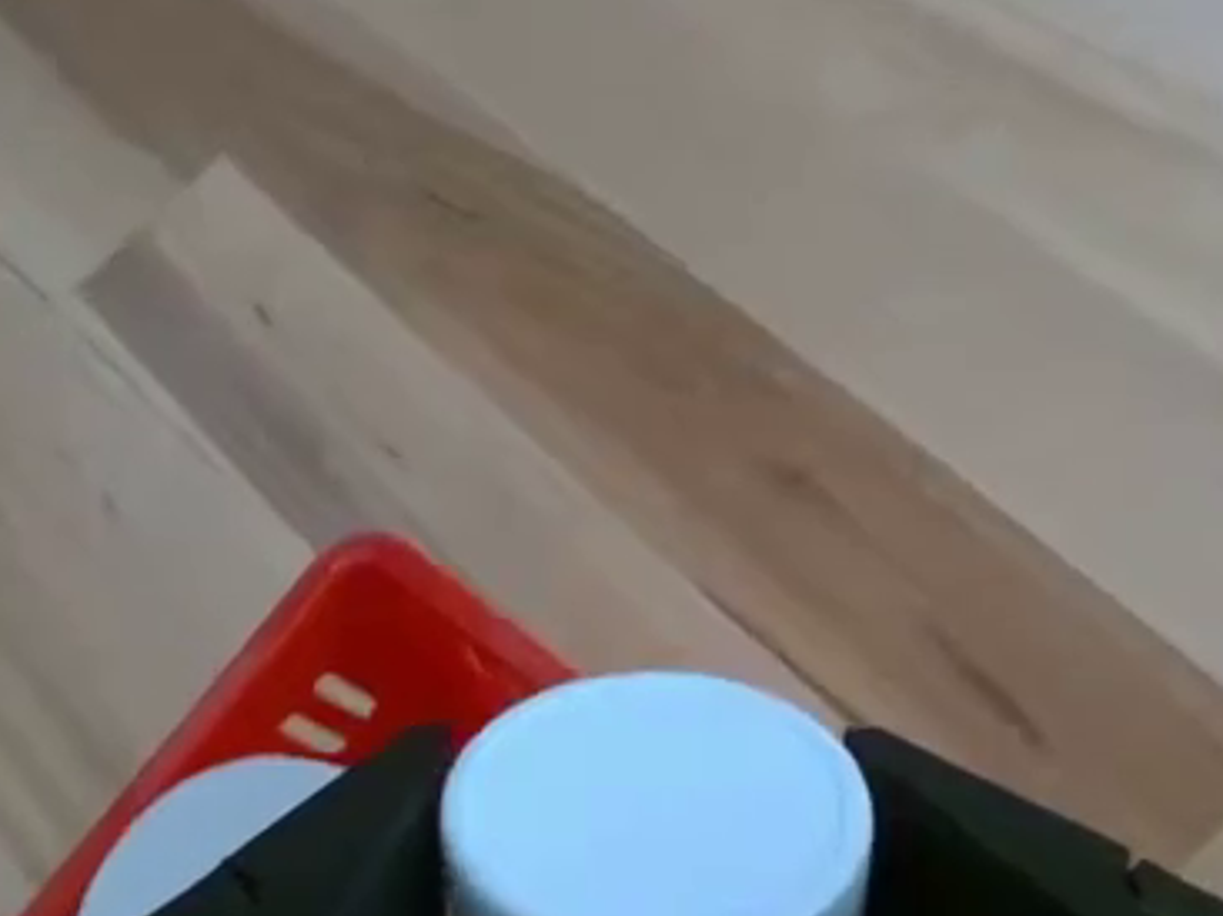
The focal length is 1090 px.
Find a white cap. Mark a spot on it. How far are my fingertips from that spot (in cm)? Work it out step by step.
Where the fingertips would meet: at (659, 766), depth ≈ 10.9 cm
White cap: at (659, 830), depth ≈ 8.5 cm
Forward = object depth − fingertip depth = 8.5 − 10.9 = -2.4 cm
Right of the fingertips ≈ -0.2 cm
Down from the fingertips ≈ 0.1 cm
Total distance = √(forward² + right² + down²) = √((-2.4)² + (-0.2)² + 0.1²) = 2.4 cm
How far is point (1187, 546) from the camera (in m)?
0.171
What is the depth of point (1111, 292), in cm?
18.7
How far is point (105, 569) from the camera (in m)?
0.215
